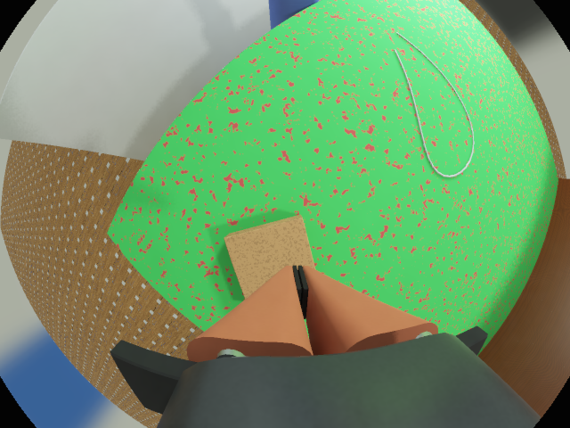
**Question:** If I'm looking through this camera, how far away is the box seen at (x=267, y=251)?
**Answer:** 21.5 cm

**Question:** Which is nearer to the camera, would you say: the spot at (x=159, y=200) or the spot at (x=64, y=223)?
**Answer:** the spot at (x=159, y=200)

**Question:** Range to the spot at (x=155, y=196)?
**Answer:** 23.4 cm

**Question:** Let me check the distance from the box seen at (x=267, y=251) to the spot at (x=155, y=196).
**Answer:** 16.8 cm

